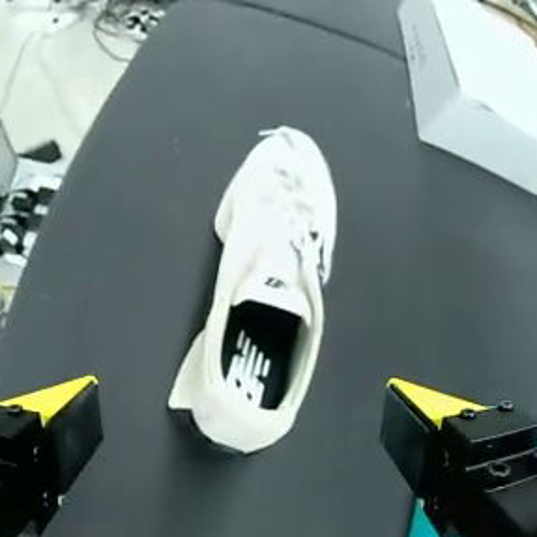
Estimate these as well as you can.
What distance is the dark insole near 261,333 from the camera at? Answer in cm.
~30.6 cm
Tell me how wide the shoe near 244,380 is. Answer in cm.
~7.4 cm
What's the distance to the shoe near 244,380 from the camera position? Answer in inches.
~11.3 in
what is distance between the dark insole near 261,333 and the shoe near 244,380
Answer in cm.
~4.0 cm
